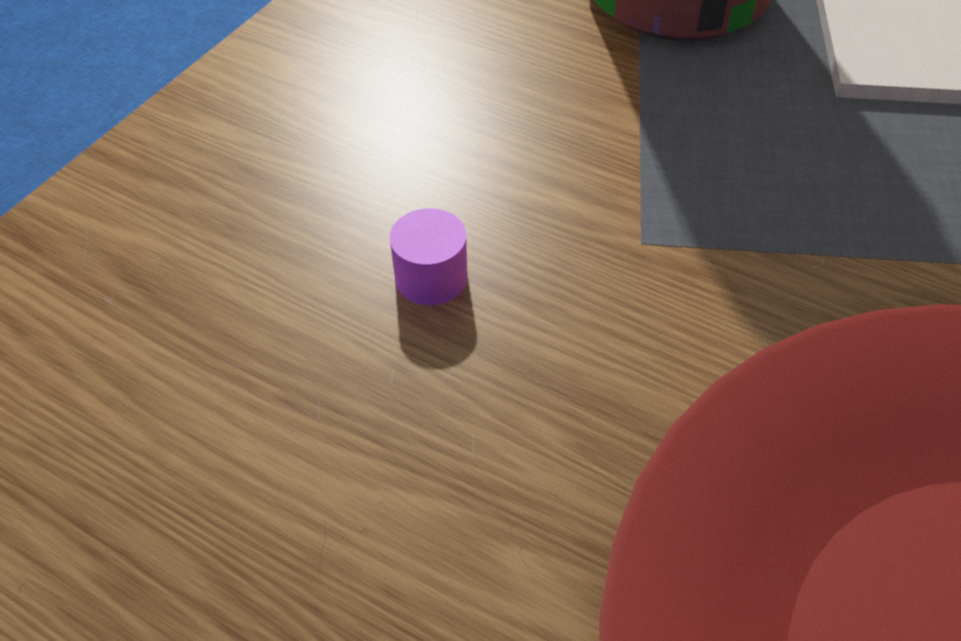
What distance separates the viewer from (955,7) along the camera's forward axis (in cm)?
39.6

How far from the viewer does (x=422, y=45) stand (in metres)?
0.396

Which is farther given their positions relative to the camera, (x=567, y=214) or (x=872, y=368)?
(x=567, y=214)

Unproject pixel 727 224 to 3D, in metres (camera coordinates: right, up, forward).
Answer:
(0.087, 0.034, 0.328)

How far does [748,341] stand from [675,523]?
0.271 feet

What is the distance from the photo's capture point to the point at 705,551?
0.780ft

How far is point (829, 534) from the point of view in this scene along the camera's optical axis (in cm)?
25.1

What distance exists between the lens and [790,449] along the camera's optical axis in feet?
0.845

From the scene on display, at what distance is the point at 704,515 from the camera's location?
9.53 inches

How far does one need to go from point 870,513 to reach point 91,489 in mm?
218

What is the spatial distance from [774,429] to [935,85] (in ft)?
0.616

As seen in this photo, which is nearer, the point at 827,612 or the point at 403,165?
the point at 827,612

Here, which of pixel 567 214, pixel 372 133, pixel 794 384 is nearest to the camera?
pixel 794 384

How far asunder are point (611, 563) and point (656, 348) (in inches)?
3.50

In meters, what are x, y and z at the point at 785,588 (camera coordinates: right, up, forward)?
(0.079, -0.069, 0.241)

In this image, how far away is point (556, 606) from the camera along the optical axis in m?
0.244

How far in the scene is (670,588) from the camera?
22.9 cm
